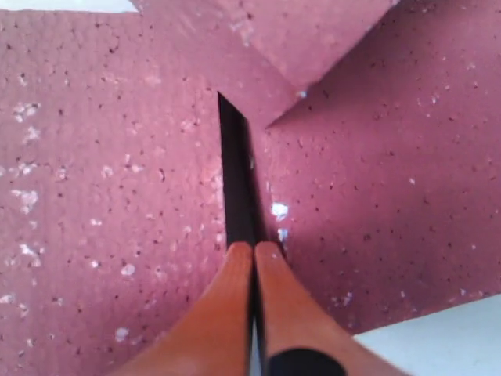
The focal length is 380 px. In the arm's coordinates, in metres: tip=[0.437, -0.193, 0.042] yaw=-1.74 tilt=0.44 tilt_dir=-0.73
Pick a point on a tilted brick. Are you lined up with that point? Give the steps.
Tilted brick: at (298, 32)
Spot straight below the gripper: (253, 271)
Error right in the picture ≈ 0.000 m
Error up in the picture ≈ 0.061 m
Picture right, in the arm's axes = (cos(yaw), sin(yaw)) = (cos(-1.74), sin(-1.74)) = (-0.168, -0.986)
Picture up, in the arm's axes = (-sin(yaw), cos(yaw)) = (0.986, -0.168)
Move = error right · picture right + error up · picture up = 0.000 · (-0.168, -0.986) + 0.061 · (0.986, -0.168) = (0.060, -0.010) m
Target = tip + move = (0.437, -0.193) + (0.060, -0.010) = (0.497, -0.203) m
Distance to move = √(0.060² + (-0.010)²) = 0.061 m
Lined up (within 0.02 m)? 0.061 ≥ 0.02, so no
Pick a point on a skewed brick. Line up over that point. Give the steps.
Skewed brick: at (102, 195)
Spot straight below the gripper: (253, 271)
Error right in the picture ≈ -0.045 m
Error up in the picture ≈ 0.025 m
Picture right, in the arm's axes = (cos(yaw), sin(yaw)) = (cos(-1.74), sin(-1.74)) = (-0.168, -0.986)
Picture up, in the arm's axes = (-sin(yaw), cos(yaw)) = (0.986, -0.168)
Move = error right · picture right + error up · picture up = -0.045 · (-0.168, -0.986) + 0.025 · (0.986, -0.168) = (0.032, 0.040) m
Target = tip + move = (0.437, -0.193) + (0.032, 0.040) = (0.469, -0.153) m
Distance to move = √(0.032² + 0.040²) = 0.051 m
Lined up before the move (within 0.02 m)? 0.051 ≥ 0.02, so no
